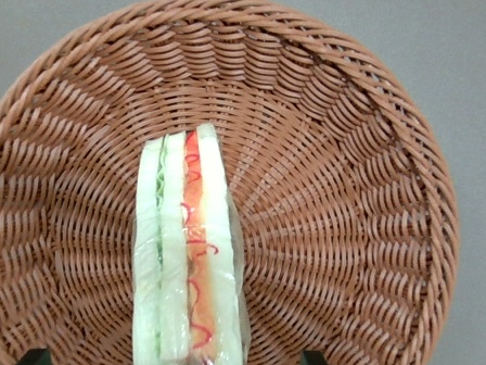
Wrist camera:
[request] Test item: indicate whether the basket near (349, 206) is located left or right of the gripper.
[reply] right
